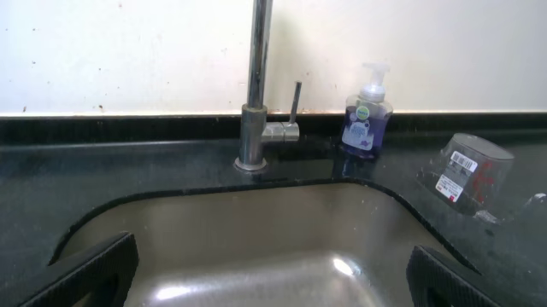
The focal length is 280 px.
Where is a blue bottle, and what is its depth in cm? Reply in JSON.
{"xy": [369, 111], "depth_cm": 48.2}
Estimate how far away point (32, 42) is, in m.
0.39
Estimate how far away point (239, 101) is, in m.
0.51
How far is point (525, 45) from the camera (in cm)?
62.4
